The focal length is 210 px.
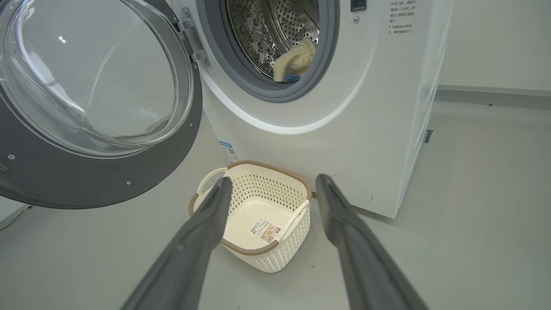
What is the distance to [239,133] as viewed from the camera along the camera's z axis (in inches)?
26.58

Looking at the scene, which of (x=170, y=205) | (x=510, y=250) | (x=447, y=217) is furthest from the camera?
(x=170, y=205)

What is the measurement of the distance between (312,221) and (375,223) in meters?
0.167

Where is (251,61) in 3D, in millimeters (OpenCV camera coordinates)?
(-66, -299, 574)

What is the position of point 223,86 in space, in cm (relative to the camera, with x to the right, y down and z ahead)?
(-15.0, -24.1, 60.1)

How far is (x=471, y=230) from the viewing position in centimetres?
49.2

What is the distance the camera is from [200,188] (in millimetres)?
592

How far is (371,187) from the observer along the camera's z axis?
497mm

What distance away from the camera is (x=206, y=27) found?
0.500 meters

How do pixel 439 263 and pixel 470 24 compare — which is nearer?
pixel 439 263

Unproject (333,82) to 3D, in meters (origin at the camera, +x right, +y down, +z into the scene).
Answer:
(0.111, -0.171, 0.406)

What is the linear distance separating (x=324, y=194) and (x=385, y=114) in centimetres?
33.4

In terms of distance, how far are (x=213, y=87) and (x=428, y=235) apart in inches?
27.30

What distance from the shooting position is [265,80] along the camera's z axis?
55.8cm

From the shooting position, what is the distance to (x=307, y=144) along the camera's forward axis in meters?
0.528

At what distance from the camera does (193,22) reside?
0.510 meters

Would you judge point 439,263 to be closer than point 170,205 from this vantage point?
Yes

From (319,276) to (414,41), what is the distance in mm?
485

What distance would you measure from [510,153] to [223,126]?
0.924 m

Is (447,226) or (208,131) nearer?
(447,226)

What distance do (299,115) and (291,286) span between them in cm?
40.7

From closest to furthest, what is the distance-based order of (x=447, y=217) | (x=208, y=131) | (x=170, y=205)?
(x=447, y=217)
(x=170, y=205)
(x=208, y=131)

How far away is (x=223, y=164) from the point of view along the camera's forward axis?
36.70 inches
